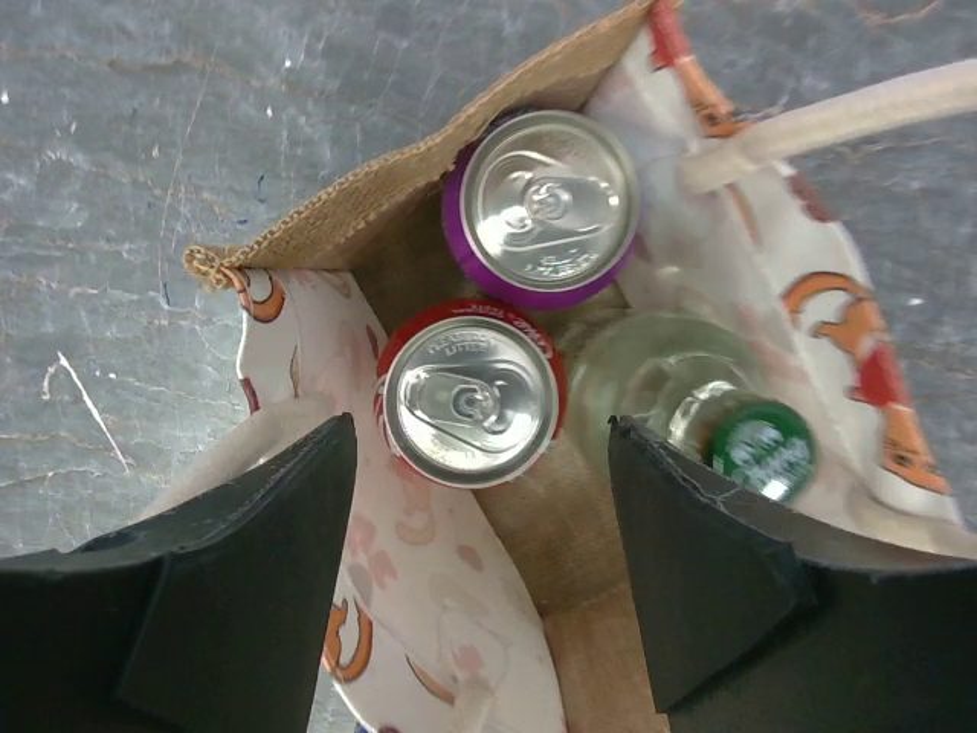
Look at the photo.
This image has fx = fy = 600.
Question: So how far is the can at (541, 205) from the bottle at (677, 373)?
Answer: About 64 millimeters.

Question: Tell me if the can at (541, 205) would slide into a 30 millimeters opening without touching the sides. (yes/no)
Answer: no

